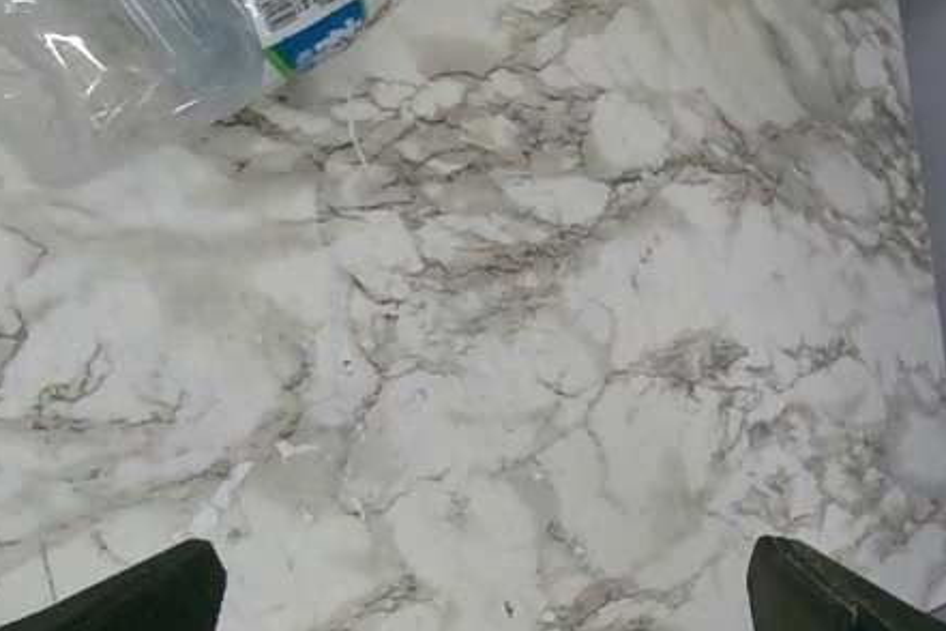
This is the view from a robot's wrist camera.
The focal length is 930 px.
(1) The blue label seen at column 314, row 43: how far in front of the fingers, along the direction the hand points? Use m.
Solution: 0.229 m
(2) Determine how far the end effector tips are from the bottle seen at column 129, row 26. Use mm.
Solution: 212 mm
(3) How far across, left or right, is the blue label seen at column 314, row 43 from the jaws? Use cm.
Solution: 6.4 cm to the left
